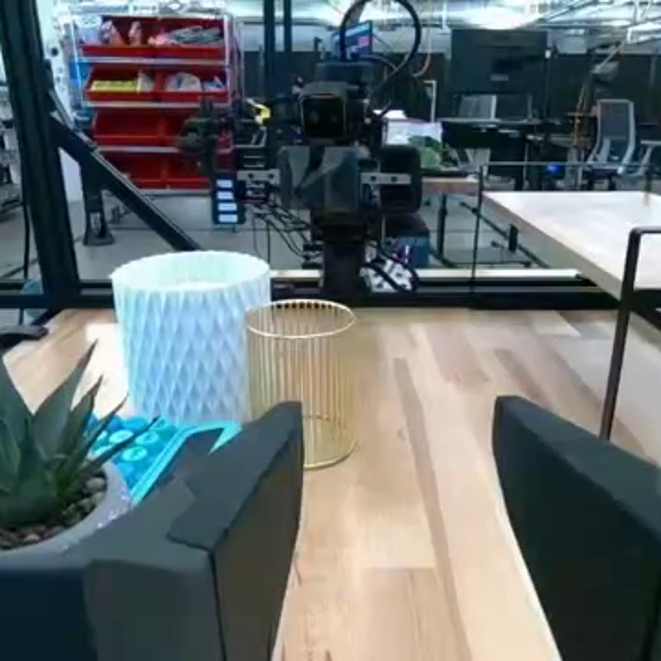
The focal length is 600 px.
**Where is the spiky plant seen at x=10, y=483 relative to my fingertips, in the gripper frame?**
Left 15.8cm / down 9.7cm / forward 12.3cm.

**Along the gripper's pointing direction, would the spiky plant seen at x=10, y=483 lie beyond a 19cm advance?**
Nope.

